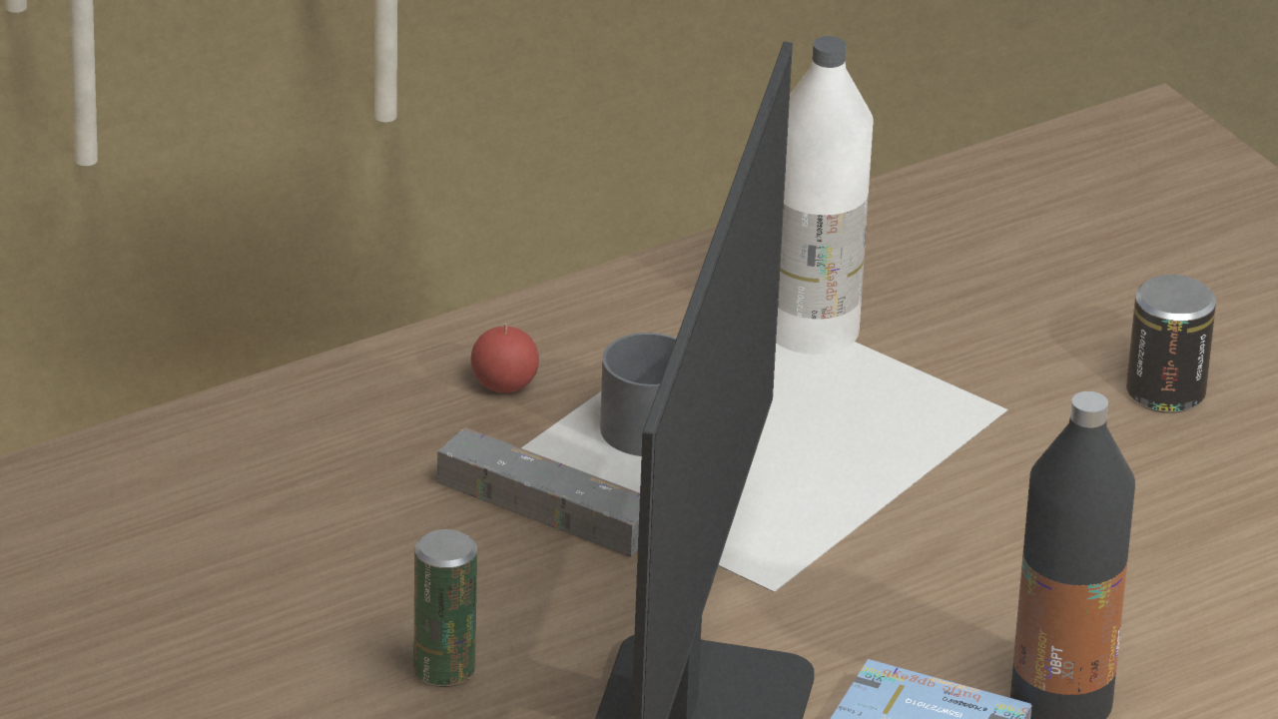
Edge to edge, the can at (444, 607) spans 0.05 m.
In camera coordinates, the can at (444, 607) has a depth of 4.55 m.
The bottle at (1073, 569) lies at a distance from the box at (541, 489) of about 0.54 m.
The bottle at (1073, 569) appears at a camera distance of 4.48 m.
End to end, the can at (444, 607) spans about 0.14 m.
